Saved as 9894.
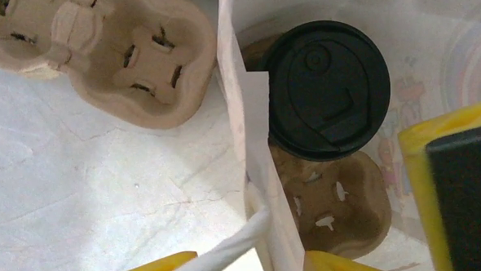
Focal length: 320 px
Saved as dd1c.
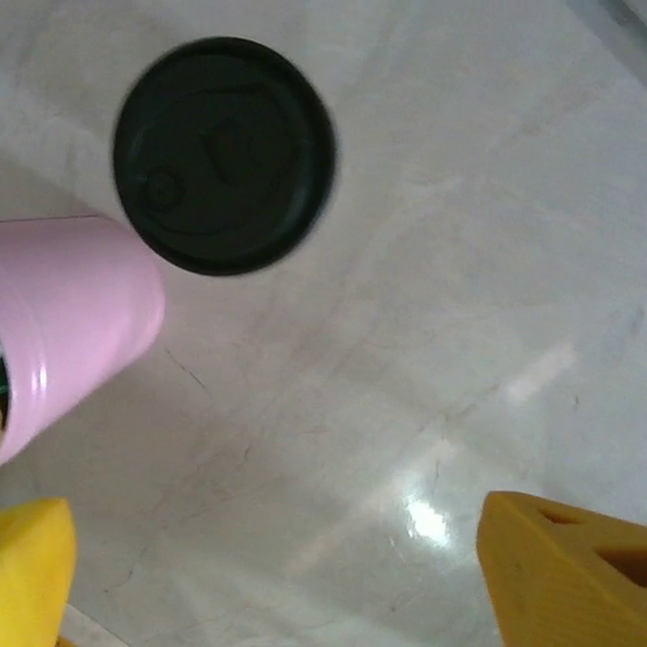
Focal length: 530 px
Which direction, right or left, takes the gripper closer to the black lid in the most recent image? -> Left.
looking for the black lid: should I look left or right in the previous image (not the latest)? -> Right.
